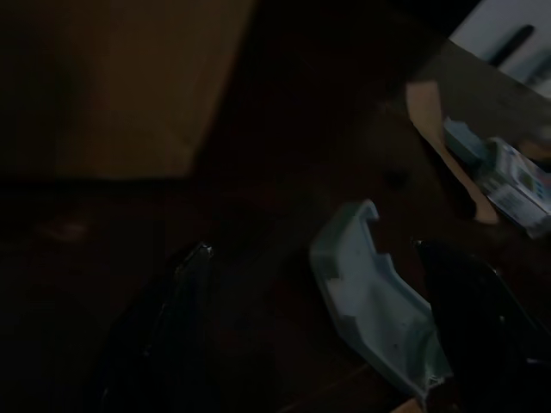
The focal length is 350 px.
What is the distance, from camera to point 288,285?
174mm

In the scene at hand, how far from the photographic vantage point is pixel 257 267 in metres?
0.17

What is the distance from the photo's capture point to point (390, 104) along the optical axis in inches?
13.87

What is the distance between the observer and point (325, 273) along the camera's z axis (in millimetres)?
174

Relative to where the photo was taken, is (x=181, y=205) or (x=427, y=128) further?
(x=427, y=128)

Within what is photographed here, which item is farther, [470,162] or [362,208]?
[470,162]

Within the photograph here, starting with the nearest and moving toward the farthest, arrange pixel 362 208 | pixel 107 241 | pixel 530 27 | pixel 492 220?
pixel 107 241, pixel 362 208, pixel 492 220, pixel 530 27

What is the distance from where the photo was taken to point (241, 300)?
0.16 meters

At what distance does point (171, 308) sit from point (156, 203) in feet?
0.32

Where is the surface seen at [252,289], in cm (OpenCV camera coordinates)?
(-1.2, 3.8, 16.4)

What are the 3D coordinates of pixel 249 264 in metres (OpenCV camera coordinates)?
(-0.014, 0.028, 0.170)

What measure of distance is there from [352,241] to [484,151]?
24.1 cm

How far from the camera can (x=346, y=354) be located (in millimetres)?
165

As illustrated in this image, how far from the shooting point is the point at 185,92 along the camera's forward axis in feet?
0.44

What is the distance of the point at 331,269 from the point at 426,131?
23.9cm

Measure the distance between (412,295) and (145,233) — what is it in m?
0.15

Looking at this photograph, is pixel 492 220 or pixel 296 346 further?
pixel 492 220

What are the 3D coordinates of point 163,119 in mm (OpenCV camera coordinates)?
(-46, -35, 141)

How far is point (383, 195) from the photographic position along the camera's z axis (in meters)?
0.26

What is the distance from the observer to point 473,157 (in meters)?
0.33

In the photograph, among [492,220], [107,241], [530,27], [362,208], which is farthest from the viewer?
[530,27]

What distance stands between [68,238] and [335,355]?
0.12 metres

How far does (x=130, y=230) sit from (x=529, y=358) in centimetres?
14.1
